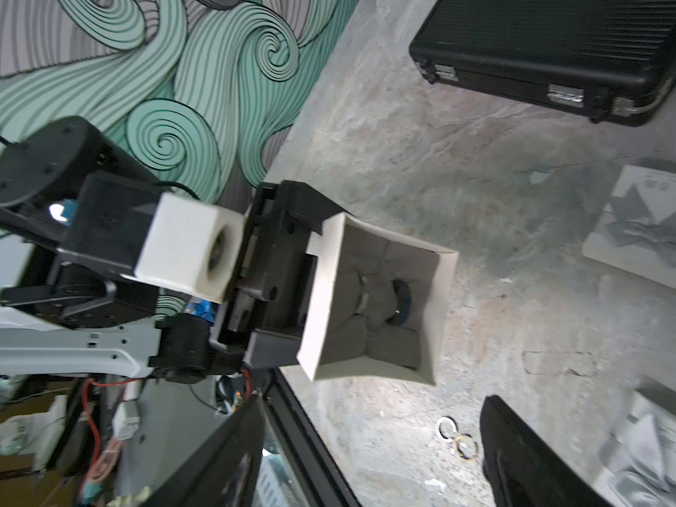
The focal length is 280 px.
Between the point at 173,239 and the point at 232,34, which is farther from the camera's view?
the point at 232,34

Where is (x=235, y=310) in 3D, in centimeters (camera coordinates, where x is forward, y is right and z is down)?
(17.8, -6.0, 3.2)

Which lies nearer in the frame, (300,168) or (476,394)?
(476,394)

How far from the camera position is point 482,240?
31.4cm

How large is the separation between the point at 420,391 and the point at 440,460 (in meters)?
0.062

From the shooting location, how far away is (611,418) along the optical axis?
208 mm

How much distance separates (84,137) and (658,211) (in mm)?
379

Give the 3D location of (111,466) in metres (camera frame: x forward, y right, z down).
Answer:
(0.744, -0.533, 0.471)

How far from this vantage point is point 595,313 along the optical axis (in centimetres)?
23.1

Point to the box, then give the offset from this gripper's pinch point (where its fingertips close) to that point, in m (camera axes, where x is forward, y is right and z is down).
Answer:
[324,307], offset (0.050, -0.017, -0.024)

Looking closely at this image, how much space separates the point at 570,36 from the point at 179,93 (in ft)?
2.202

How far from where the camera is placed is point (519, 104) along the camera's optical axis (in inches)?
12.96

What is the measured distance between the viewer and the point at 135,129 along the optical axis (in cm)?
61.2

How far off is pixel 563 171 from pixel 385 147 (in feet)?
0.844

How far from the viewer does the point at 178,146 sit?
2.165 ft

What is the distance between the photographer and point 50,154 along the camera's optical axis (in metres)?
0.161

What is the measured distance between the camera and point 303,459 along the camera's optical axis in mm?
389

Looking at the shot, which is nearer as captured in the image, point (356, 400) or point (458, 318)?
point (458, 318)
